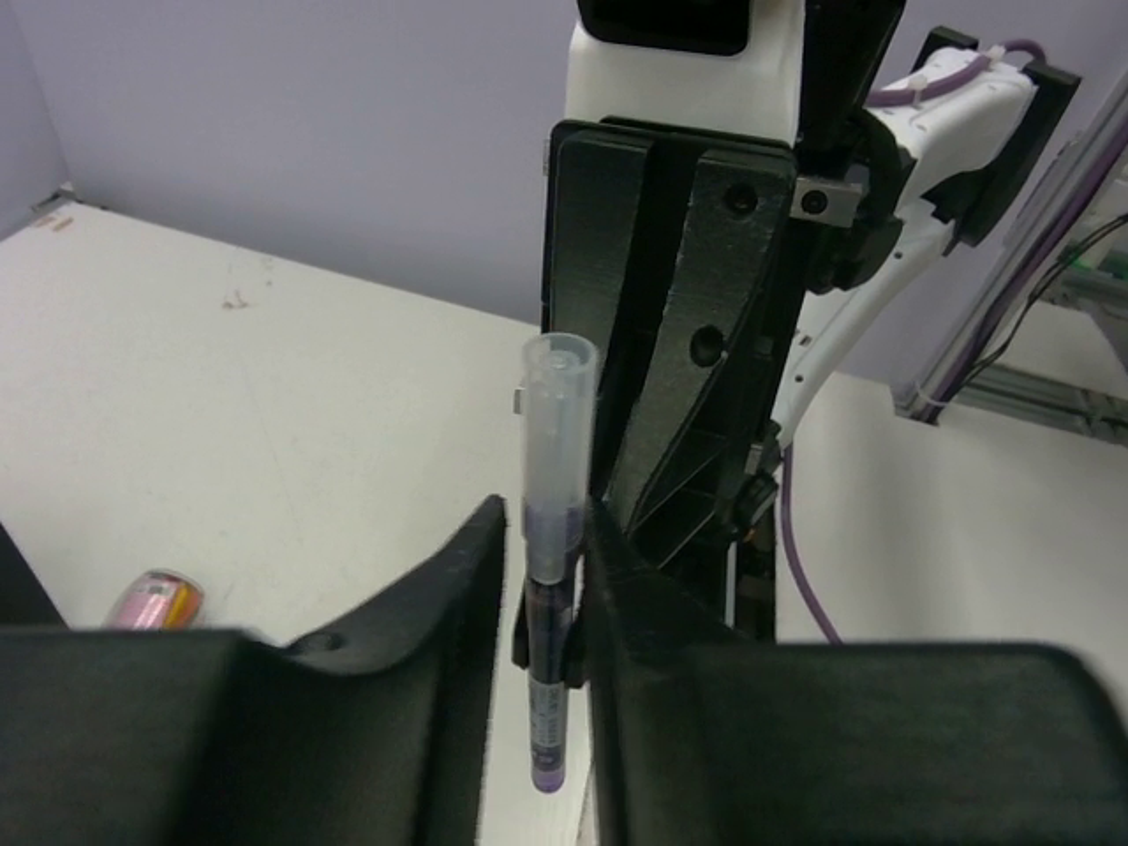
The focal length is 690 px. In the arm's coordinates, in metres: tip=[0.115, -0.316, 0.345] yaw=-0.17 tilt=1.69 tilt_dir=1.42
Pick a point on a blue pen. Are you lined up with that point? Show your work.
Blue pen: at (554, 527)
Where the gripper would land if lowered straight down: below the image
Offset right in the image ≈ 0.000 m
Offset up in the image ≈ -0.014 m, after correcting for the viewing angle (in raw pixels, the point is above the landing spot)
Image right, in the arm's axes = (cos(yaw), sin(yaw)) = (cos(-0.17), sin(-0.17)) = (0.986, -0.169)
Image up, in the arm's axes = (-sin(yaw), cos(yaw)) = (0.169, 0.986)
Move = offset right × image right + offset up × image up = 0.000 × (0.986, -0.169) + (-0.014) × (0.169, 0.986) = (-0.002, -0.014) m
New position = tip + move = (0.115, -0.316) + (-0.002, -0.014) = (0.113, -0.330) m
Distance to move = √((-0.002)² + (-0.014)²) = 0.014 m
Lined up (within 0.02 m)? 0.014 < 0.02, so yes
